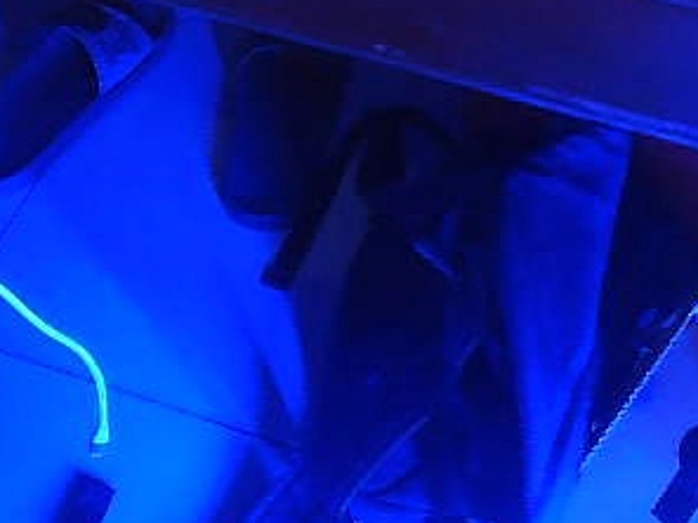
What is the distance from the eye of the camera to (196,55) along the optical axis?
3.872 ft

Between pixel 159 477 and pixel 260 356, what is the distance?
139 millimetres

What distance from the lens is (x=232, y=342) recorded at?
1.013m

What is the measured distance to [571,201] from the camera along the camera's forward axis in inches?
27.00

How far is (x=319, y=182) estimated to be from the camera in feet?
3.528

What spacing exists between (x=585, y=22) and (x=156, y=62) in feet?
3.295

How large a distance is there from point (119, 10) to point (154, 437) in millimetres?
452

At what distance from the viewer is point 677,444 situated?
0.735m

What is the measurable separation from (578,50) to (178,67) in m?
0.987

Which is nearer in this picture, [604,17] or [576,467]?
[604,17]

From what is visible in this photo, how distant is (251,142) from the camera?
1095 millimetres

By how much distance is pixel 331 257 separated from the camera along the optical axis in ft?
3.451

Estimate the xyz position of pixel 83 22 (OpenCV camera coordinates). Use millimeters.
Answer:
(-270, -245, 1115)

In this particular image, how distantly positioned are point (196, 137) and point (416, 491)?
1.614 feet

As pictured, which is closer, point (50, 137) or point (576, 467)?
point (576, 467)

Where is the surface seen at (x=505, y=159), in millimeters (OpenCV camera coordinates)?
(103, -68, 698)

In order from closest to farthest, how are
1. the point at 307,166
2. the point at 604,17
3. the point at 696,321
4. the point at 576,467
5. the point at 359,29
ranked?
the point at 604,17 → the point at 359,29 → the point at 576,467 → the point at 696,321 → the point at 307,166

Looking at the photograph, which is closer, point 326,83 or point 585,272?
point 585,272

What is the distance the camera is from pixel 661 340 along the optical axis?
0.716 meters

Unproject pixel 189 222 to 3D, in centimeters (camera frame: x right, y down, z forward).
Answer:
(-15.8, -3.9, 107.8)

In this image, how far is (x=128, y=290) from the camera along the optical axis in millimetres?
1044

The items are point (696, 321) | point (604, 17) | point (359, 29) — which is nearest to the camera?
point (604, 17)

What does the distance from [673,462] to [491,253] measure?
0.210 m
